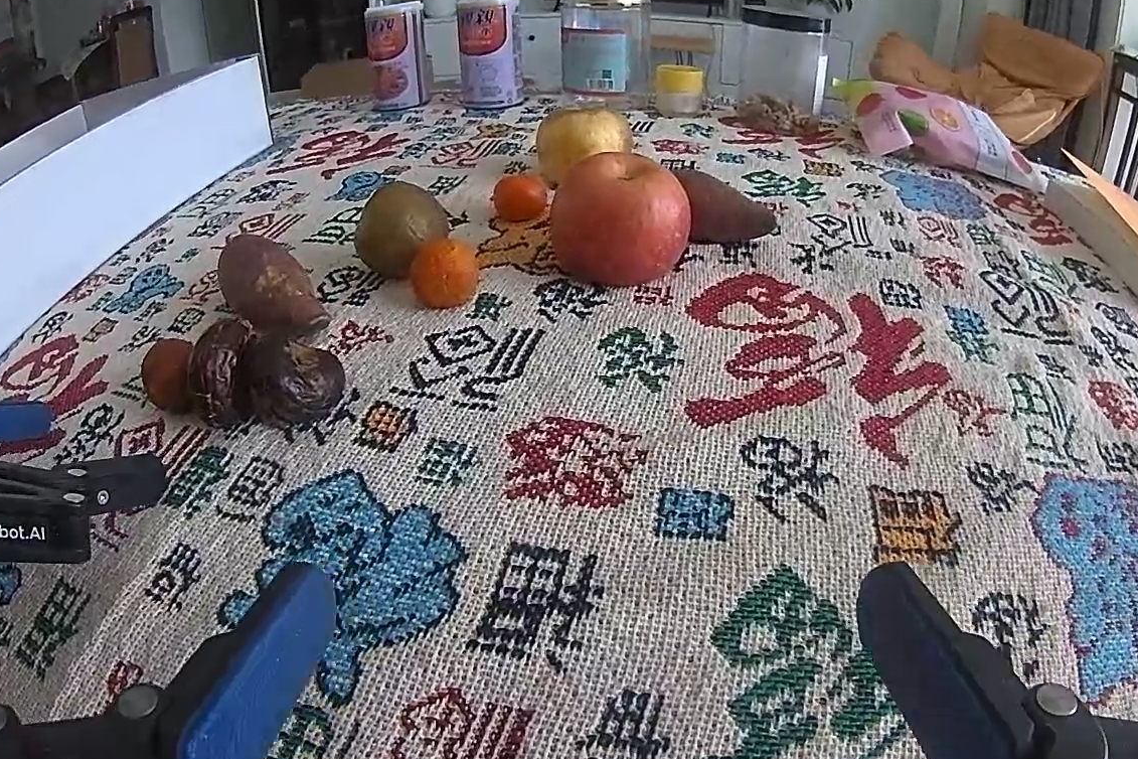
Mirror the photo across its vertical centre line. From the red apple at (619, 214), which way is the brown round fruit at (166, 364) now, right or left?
Right.
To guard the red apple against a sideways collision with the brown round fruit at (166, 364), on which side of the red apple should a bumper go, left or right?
Left.
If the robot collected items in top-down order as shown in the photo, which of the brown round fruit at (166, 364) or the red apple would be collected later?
The brown round fruit.
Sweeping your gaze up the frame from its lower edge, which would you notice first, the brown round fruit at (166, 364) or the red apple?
The brown round fruit.
